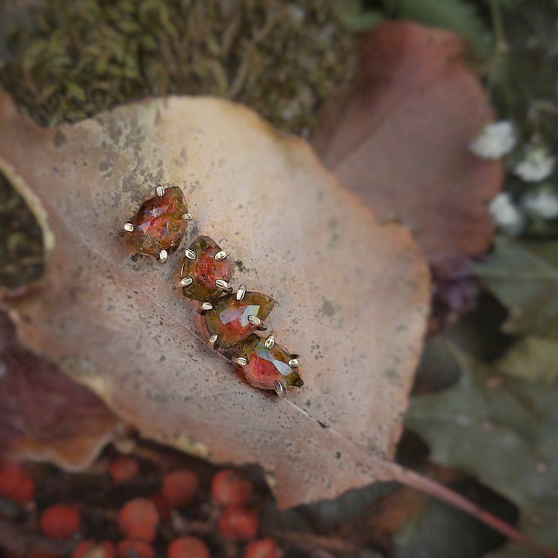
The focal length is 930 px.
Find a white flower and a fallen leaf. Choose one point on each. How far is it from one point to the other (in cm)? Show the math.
White flower: pixel (495, 140), depth ≈ 14.3 cm
Fallen leaf: pixel (415, 139), depth ≈ 14.2 cm
Difference across the image ≈ 1.2 cm
Depth difference = 14.3 − 14.2 = 0.1 cm
Distance = √(difference across the image² + depth difference²) = √(1.2² + 0.1²) = 1.2 cm
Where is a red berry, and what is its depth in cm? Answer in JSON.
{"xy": [139, 519], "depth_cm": 13.0}
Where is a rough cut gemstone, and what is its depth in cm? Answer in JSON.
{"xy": [159, 223], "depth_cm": 9.0}
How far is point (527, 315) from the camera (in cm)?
14.3
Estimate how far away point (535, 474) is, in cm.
13.4
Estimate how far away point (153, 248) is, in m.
0.091
